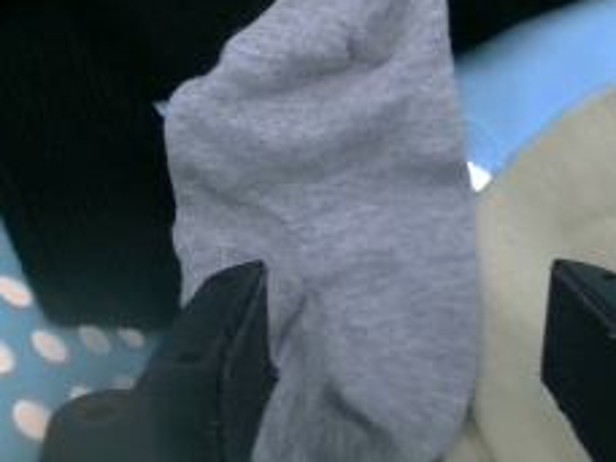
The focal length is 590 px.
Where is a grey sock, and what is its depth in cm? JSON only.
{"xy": [314, 139], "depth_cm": 14.8}
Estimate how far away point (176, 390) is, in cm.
7.1
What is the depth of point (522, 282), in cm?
15.3
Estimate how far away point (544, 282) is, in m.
0.152
